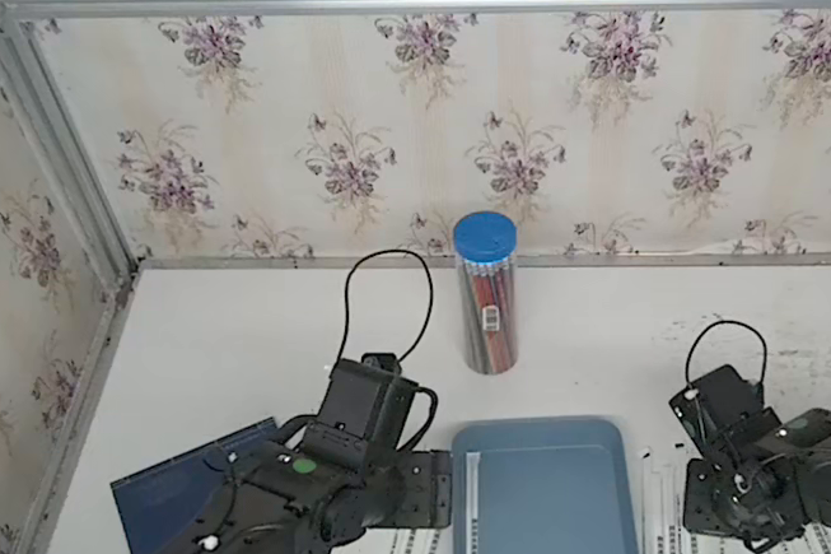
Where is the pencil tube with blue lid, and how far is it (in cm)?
(486, 242), 98.3 cm
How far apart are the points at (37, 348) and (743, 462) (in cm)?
84.5
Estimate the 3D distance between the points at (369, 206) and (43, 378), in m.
0.441
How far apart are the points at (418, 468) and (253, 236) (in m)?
0.592
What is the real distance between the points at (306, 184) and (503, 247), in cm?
33.5
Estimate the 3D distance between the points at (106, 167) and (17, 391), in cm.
30.7
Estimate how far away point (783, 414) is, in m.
1.086
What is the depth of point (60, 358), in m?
1.136
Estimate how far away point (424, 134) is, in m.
1.128
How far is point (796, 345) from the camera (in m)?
1.154
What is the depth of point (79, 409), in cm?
114.4
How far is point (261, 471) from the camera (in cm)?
60.8
